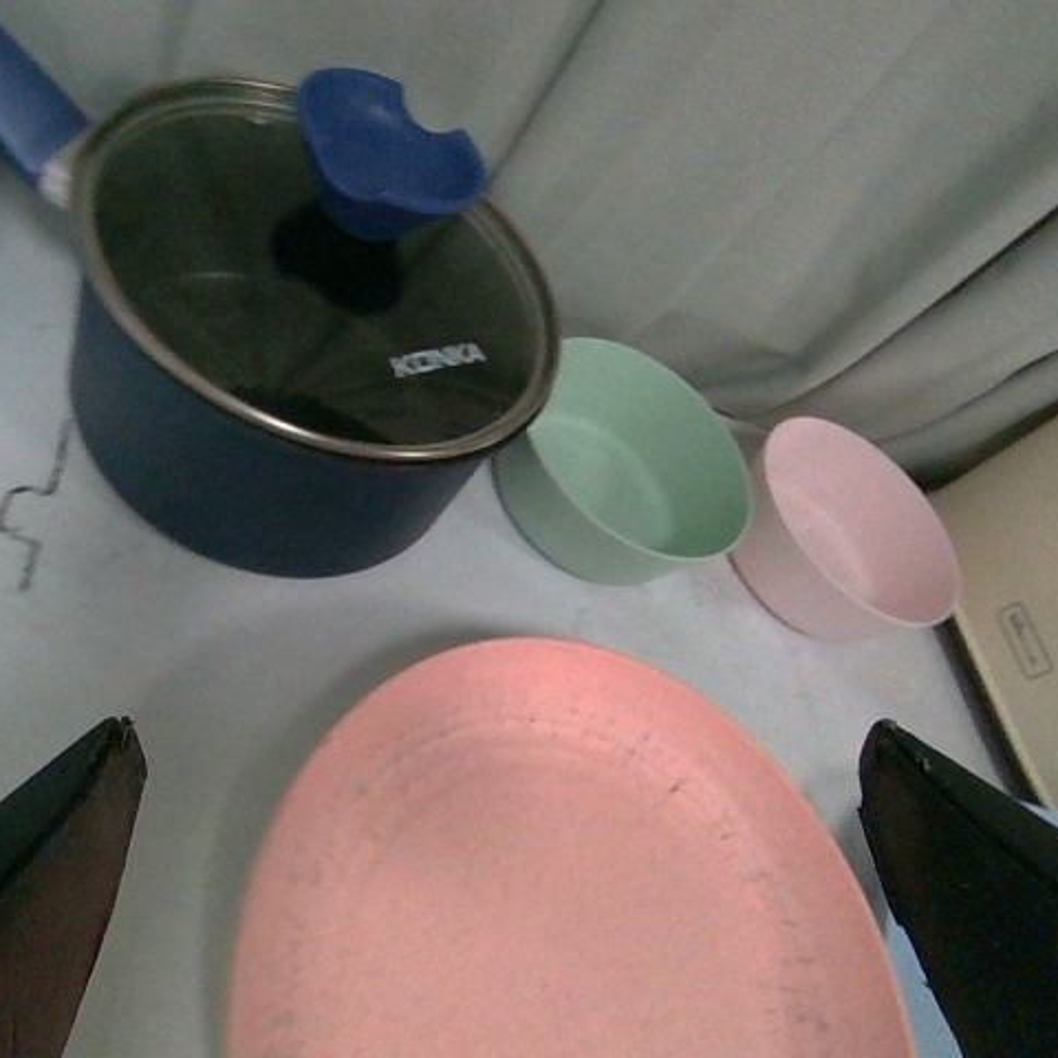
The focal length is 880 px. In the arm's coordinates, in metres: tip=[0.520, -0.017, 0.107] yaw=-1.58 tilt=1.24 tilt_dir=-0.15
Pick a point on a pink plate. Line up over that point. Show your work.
Pink plate: at (532, 854)
Where the gripper would land: (144, 1021)
Error right in the image ≈ 0.114 m
Error up in the image ≈ 0.058 m
Image right, in the arm's axes = (cos(yaw), sin(yaw)) = (cos(-1.58), sin(-1.58)) = (-0.009, -1.000)
Image up, in the arm's axes = (-sin(yaw), cos(yaw)) = (1.000, -0.009)
Move = error right * image right + error up * image up = 0.114 * (-0.009, -1.000) + 0.058 * (1.000, -0.009) = (0.057, -0.115) m
Goal = tip + move = (0.520, -0.017) + (0.057, -0.115) = (0.577, -0.132) m
Length of the move = sqrt(0.057^2 + (-0.115)^2) = 0.128 m
Lined up before moving (within 0.02 m)? 0.128 >= 0.02, so no
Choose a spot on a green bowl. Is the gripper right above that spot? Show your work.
Green bowl: at (627, 483)
Where the gripper would land: (144, 1021)
Error right in the image ≈ 0.180 m
Error up in the image ≈ 0.246 m
Image right, in the arm's axes = (cos(yaw), sin(yaw)) = (cos(-1.58), sin(-1.58)) = (-0.009, -1.000)
Image up, in the arm's axes = (-sin(yaw), cos(yaw)) = (1.000, -0.009)
Move = error right * image right + error up * image up = 0.180 * (-0.009, -1.000) + 0.246 * (1.000, -0.009) = (0.244, -0.182) m
Goal = tip + move = (0.520, -0.017) + (0.244, -0.182) = (0.764, -0.199) m
Length of the move = sqrt(0.244^2 + (-0.182)^2) = 0.304 m
Lined up (within 0.02 m)? 0.304 >= 0.02, so no
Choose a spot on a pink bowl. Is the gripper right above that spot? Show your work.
Pink bowl: at (847, 556)
Where the gripper would land: (144, 1021)
Error right in the image ≈ 0.322 m
Error up in the image ≈ 0.248 m
Image right, in the arm's axes = (cos(yaw), sin(yaw)) = (cos(-1.58), sin(-1.58)) = (-0.009, -1.000)
Image up, in the arm's axes = (-sin(yaw), cos(yaw)) = (1.000, -0.009)
Move = error right * image right + error up * image up = 0.322 * (-0.009, -1.000) + 0.248 * (1.000, -0.009) = (0.245, -0.324) m
Goal = tip + move = (0.520, -0.017) + (0.245, -0.324) = (0.765, -0.341) m
Length of the move = sqrt(0.245^2 + (-0.324)^2) = 0.406 m
Lined up (within 0.02 m)? 0.406 >= 0.02, so no
